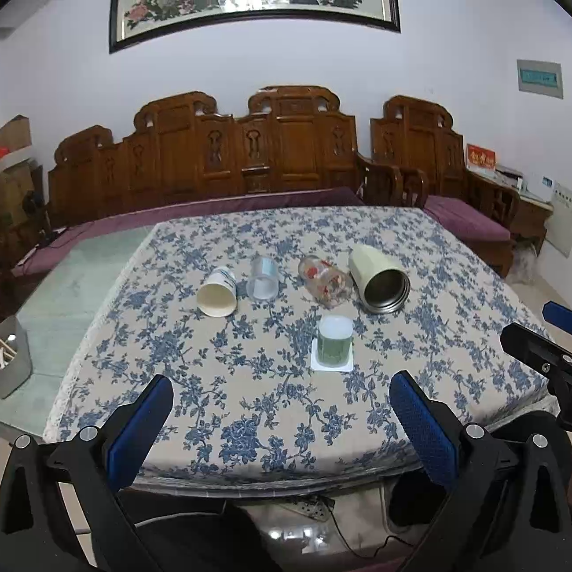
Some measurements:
<question>Determine whether the white paper cup located at (217, 292) is narrower than 12 cm. True or false?</question>
<answer>True</answer>
<question>Which is closer to the camera if you compare the white paper cup located at (217, 292) and the white square coaster located at (317, 366)?</question>
<answer>The white square coaster</answer>
